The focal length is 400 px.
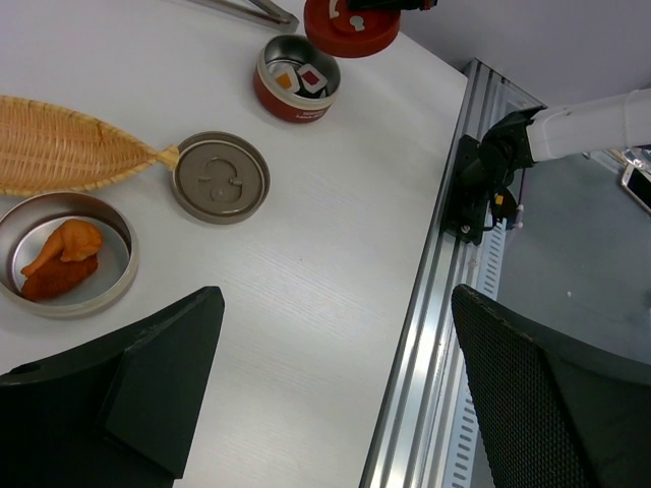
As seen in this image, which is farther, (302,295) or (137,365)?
(302,295)

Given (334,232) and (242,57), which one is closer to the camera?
(334,232)

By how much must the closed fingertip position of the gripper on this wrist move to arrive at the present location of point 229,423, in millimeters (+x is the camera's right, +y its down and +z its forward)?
(-103, 161, 248)

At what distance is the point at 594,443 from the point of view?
0.066 m

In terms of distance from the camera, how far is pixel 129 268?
36.4 centimetres

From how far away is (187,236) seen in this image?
44.6 cm

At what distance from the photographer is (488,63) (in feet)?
2.595

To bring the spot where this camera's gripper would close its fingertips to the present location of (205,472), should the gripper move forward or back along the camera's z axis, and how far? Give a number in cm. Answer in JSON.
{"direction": "forward", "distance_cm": 22.6}

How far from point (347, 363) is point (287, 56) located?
419 millimetres

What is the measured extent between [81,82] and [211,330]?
18.12 inches

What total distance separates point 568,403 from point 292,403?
39.1cm

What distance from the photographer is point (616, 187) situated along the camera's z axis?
0.828 metres

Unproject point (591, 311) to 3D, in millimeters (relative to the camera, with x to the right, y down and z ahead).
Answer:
(438, 112, 660)

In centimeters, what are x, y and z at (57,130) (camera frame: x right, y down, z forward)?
(-28.6, -12.0, 41.2)

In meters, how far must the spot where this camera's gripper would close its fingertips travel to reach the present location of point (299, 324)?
0.322

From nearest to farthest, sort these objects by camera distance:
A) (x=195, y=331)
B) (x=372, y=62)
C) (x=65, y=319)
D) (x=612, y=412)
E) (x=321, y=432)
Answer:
1. (x=612, y=412)
2. (x=195, y=331)
3. (x=65, y=319)
4. (x=321, y=432)
5. (x=372, y=62)

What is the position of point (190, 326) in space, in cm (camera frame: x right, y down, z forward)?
(-4.2, 2.5, 11.9)

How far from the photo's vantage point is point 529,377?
88 mm

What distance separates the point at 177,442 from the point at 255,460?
1.078ft

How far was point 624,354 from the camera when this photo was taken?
0.655m

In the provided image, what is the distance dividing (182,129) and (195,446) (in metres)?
0.357

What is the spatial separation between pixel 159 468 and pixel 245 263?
367 mm

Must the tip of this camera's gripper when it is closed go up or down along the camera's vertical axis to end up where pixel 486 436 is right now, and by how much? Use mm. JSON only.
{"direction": "down", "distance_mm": 37}

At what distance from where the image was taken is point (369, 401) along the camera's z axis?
0.462 meters

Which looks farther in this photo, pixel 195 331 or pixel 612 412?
pixel 195 331

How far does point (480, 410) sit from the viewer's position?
4.70 inches

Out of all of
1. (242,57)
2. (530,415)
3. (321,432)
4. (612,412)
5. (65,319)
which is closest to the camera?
(612,412)
